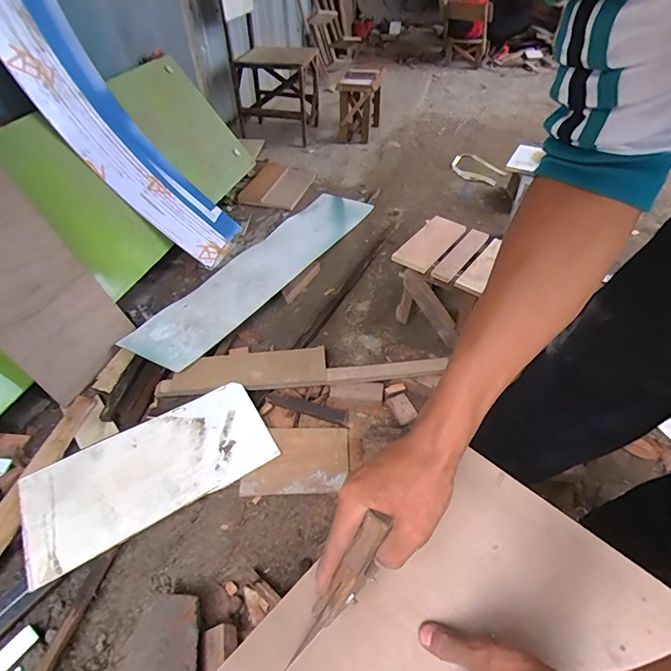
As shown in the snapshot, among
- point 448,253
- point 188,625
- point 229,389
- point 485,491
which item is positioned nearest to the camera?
point 485,491

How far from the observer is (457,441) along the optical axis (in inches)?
12.67

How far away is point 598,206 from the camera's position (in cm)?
30.4

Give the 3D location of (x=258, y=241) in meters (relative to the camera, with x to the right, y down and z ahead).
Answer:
(-0.322, -0.391, 1.775)

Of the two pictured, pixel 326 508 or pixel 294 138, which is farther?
pixel 294 138

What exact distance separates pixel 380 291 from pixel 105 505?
1054mm

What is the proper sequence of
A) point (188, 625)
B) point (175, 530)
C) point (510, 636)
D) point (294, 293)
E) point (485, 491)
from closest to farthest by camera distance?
point (510, 636) → point (485, 491) → point (188, 625) → point (175, 530) → point (294, 293)

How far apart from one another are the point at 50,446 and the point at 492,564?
1.087 meters

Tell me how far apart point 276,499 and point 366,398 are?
36.5 centimetres

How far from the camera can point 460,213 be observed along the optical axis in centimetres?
200.2

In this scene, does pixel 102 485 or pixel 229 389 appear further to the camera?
pixel 229 389

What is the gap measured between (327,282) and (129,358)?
0.711 m

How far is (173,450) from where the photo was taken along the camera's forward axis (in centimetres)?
103.6

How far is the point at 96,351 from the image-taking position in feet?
4.139

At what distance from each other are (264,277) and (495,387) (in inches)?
52.28

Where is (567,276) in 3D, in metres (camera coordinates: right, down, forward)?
(0.168, -0.043, 0.307)

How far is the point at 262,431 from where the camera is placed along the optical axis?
3.593 feet

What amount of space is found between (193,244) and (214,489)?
0.983 meters

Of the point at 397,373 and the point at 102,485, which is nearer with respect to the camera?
the point at 102,485

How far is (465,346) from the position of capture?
0.330 meters

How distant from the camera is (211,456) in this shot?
1.038 m

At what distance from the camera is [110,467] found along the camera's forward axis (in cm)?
100.4

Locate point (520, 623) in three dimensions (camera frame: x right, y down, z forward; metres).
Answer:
(0.163, 0.255, 0.376)
